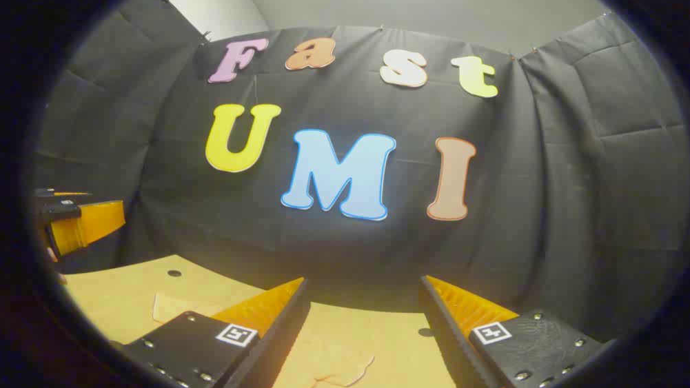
Depth of the spot at pixel (460,61) from the viewer? 69.7 centimetres
What's the distance from my viewpoint to the spot at pixel (271,211)? 70.5 centimetres
Quick sanity check: the spot at pixel (406,250) more than 34 centimetres out from the camera? (yes/no) yes
Distance of the spot at pixel (333,249) relative to the spot at pixel (460,61)? 100.9 centimetres
From the viewpoint of this shot, is the spot at pixel (515,217) under 100 centimetres away? (yes/no) yes
Estimate the camera's range to the spot at pixel (520,165). 59.5 centimetres
For this image, determine the depth of the spot at pixel (333,249). 67.3 centimetres
Please tell me the depth of the spot at pixel (248,322) as seen from the camera. 8.1 centimetres
